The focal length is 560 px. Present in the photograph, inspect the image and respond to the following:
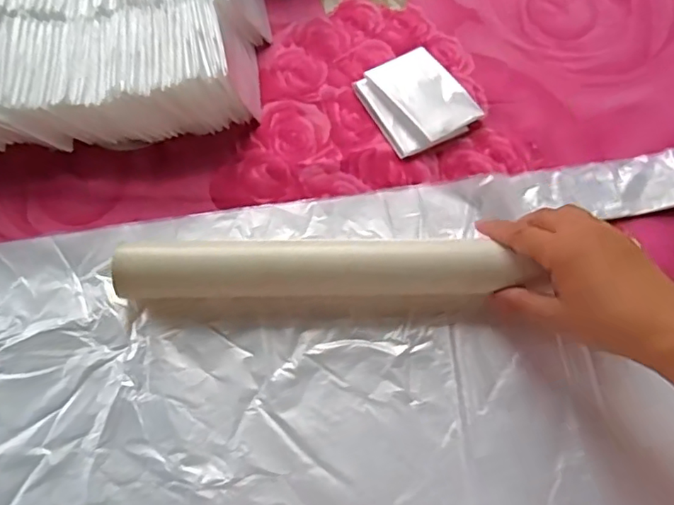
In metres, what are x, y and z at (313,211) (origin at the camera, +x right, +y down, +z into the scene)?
(-0.018, -0.031, 0.426)

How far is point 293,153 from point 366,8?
0.173 meters

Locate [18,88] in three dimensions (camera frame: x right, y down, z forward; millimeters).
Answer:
(-231, -119, 405)

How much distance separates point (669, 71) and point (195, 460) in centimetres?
51.4

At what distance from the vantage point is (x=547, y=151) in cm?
46.6

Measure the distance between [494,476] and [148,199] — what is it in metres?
0.317

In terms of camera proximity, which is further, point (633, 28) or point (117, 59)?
point (633, 28)

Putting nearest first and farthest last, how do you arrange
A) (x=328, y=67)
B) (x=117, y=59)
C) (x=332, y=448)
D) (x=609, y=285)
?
(x=609, y=285), (x=332, y=448), (x=117, y=59), (x=328, y=67)

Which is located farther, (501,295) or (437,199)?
(437,199)

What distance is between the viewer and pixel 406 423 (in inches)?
14.51

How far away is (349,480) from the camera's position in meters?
0.354

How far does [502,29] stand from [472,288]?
10.79 inches

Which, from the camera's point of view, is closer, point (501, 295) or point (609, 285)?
point (609, 285)

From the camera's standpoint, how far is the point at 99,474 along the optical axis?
1.139 feet

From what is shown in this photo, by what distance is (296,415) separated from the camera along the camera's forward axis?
1.204ft

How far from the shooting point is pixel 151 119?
1.401 ft

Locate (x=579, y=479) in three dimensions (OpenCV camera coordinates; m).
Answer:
(0.156, 0.146, 0.359)

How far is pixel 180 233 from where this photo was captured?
40.4 centimetres

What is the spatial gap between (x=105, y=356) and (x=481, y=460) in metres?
0.258

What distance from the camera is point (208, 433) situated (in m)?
0.360

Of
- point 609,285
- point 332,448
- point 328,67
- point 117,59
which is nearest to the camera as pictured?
point 609,285

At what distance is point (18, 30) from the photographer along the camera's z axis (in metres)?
0.426

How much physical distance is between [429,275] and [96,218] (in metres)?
0.251
